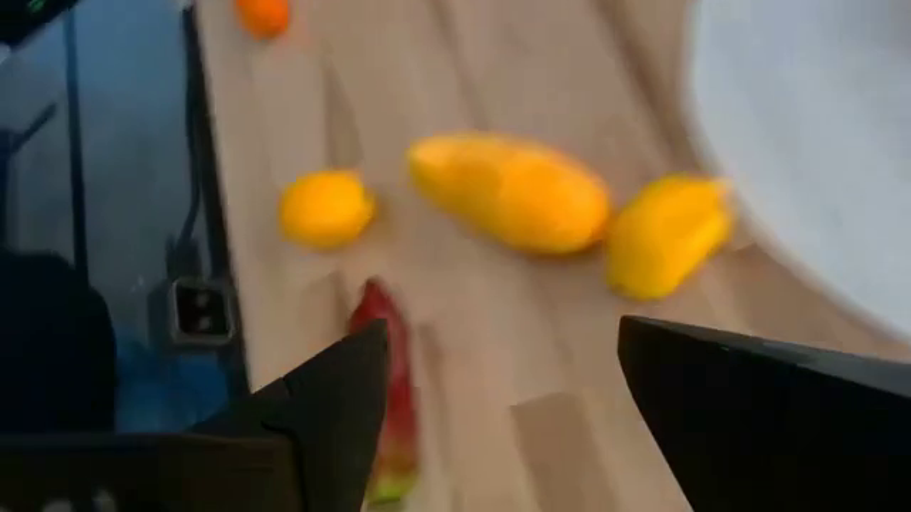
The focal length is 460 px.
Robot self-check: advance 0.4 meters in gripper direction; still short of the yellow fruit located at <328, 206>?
No
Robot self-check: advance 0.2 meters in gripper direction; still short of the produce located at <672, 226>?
No
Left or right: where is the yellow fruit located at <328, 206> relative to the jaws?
Left
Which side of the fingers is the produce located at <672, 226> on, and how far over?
0.086 meters to the right
